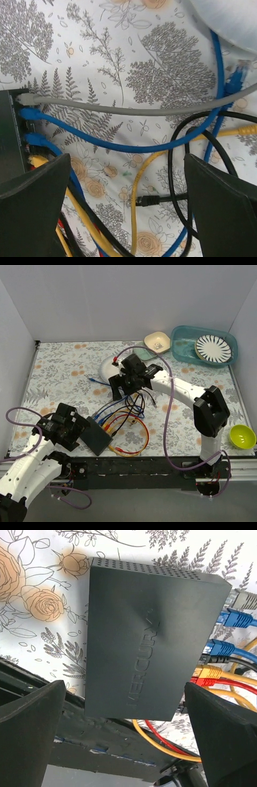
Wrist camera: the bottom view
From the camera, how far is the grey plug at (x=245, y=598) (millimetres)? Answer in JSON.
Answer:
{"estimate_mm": 162}
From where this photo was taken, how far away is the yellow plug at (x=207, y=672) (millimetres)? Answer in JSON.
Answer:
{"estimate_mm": 207}
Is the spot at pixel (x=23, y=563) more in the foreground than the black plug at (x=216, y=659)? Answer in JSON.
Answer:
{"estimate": true}
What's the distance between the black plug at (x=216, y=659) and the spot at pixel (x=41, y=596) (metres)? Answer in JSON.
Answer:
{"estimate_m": 0.162}
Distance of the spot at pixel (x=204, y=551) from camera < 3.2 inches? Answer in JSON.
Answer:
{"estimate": false}
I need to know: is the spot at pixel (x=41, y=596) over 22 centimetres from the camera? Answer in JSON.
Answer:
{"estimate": false}
